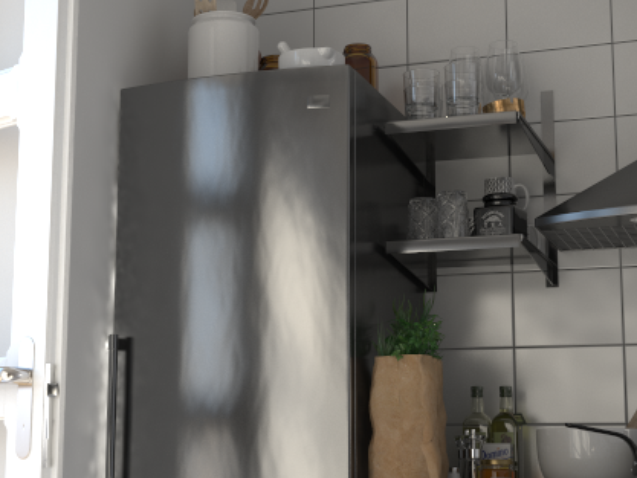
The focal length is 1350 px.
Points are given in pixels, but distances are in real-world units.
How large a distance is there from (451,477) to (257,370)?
561 millimetres

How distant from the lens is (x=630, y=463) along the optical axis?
3.10 m

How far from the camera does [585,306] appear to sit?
11.2 feet

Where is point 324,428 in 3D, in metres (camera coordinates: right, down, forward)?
(0.01, 0.40, 2.89)

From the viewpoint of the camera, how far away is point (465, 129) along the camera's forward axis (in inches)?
129

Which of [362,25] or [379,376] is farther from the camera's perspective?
[362,25]

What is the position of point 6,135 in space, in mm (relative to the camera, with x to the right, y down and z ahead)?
(-660, -220, 2832)

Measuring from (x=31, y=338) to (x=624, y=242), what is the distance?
155 centimetres

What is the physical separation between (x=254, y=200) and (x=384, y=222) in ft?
1.19

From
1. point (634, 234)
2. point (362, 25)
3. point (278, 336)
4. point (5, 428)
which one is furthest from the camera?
point (362, 25)

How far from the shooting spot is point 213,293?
3.01m

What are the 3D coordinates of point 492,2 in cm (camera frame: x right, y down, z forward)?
(46, -63, 363)

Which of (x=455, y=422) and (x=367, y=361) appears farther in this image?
(x=455, y=422)

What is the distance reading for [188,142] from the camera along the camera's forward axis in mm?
3093

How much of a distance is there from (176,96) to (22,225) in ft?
2.39

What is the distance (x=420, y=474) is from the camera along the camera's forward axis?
9.50 feet

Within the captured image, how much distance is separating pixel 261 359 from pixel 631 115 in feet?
3.91

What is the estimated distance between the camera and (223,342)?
9.77 feet

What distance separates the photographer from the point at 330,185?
298cm

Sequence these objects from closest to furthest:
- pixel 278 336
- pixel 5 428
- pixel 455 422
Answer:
pixel 5 428 → pixel 278 336 → pixel 455 422

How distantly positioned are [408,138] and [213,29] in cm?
55

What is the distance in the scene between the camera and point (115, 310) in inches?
122

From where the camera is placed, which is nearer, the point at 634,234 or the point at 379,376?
the point at 379,376
